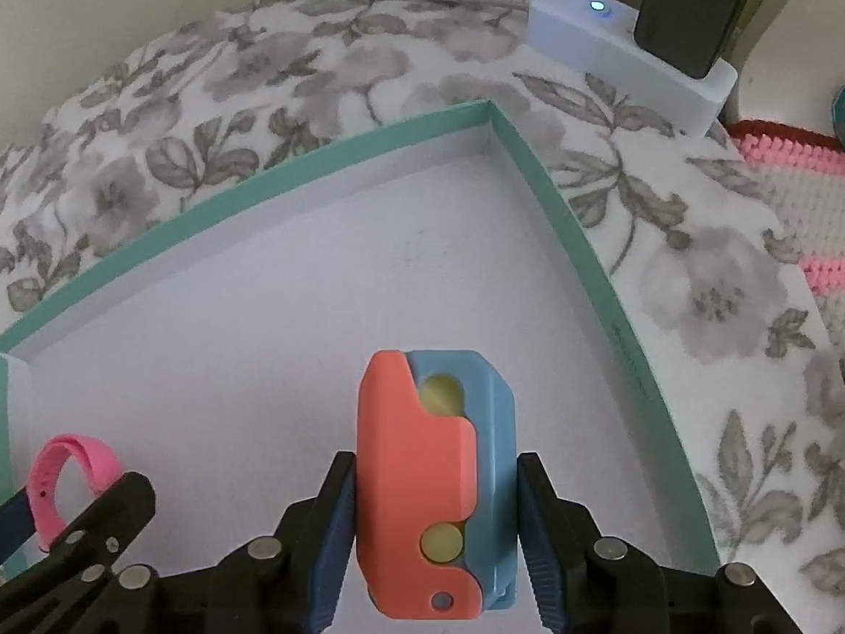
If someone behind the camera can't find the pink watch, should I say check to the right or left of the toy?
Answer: Left.
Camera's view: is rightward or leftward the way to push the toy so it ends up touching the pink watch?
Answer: Leftward.
